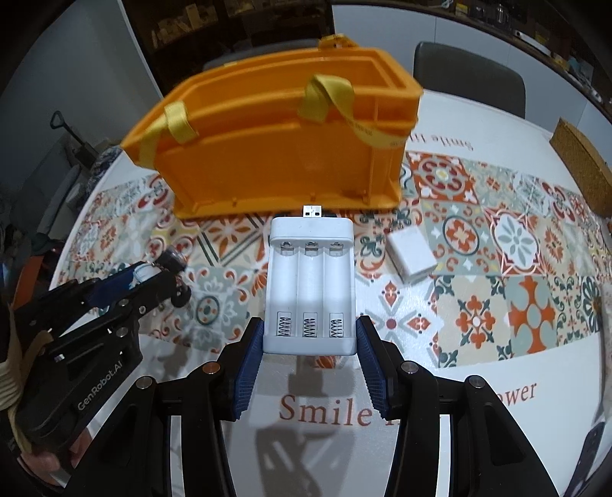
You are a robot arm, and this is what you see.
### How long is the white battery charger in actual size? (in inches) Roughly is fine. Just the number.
3

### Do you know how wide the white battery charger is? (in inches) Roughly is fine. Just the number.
2

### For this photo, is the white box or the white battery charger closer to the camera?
white battery charger

